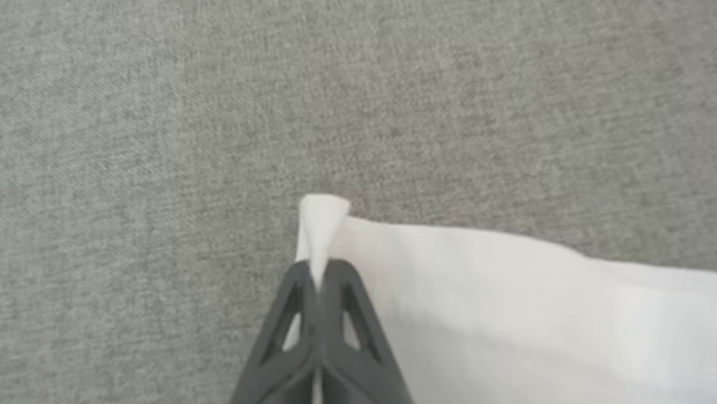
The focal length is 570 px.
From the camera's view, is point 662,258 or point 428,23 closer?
point 662,258

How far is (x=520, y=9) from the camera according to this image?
0.11m

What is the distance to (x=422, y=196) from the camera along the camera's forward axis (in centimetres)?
9.9

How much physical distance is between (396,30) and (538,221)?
46mm

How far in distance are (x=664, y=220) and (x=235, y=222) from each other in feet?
0.23

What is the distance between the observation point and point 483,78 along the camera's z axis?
4.20 inches

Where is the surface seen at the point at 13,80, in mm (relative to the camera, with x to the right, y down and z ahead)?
(-75, -27, 117)

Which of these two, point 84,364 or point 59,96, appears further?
point 59,96

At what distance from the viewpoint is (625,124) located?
10.1cm

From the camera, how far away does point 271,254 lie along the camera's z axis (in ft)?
0.32

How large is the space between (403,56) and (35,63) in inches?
3.13

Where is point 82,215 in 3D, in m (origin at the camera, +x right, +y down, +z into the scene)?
(-0.052, 0.003, 0.103)

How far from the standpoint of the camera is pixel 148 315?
3.75 inches

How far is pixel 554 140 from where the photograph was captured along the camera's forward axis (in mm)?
101

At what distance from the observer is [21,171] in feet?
0.35

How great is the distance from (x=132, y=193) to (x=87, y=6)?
5.1 centimetres

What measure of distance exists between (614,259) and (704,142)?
0.087 ft

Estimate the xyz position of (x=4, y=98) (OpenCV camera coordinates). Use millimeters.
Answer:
(-76, -22, 115)

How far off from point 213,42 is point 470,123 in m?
0.06

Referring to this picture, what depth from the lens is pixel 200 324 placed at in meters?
0.09
